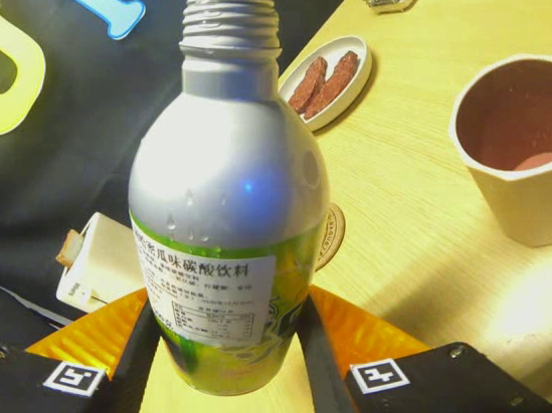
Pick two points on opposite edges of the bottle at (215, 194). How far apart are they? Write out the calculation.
Physical size ≈ 5.4 cm
Edge pixels: (129, 194), (327, 194)
Size in pixels = 327 - 129 = 198 px
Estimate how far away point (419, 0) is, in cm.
44.8
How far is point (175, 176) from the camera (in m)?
0.079
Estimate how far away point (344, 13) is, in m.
0.689
